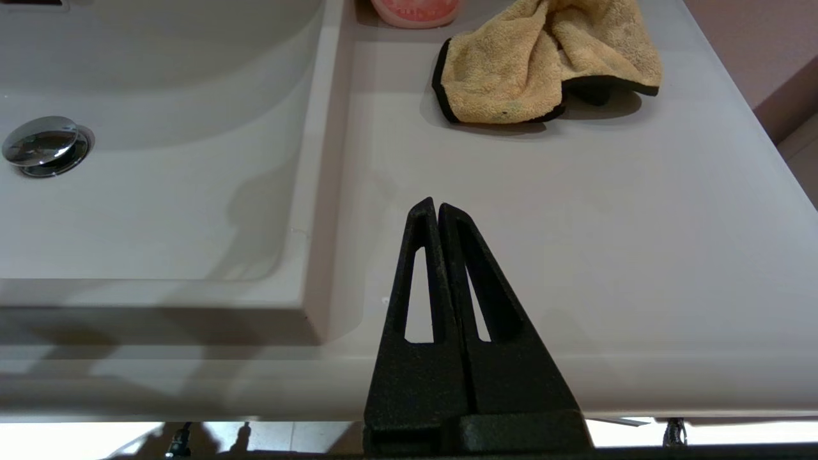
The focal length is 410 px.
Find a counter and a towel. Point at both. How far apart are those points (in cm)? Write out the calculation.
Counter: at (607, 243), depth: about 30.3 cm
Towel: at (543, 61), depth: about 33.4 cm
Offset across the image: about 15.2 cm
Depth offset = 33.4 - 30.3 = 3.1 cm
Straight-line distance = sqrt(offset across the image^2 + depth offset^2) = sqrt(15.2^2 + 3.1^2) = 15.5 cm
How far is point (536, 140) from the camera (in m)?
0.350
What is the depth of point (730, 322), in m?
0.275
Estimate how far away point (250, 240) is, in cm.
31.0
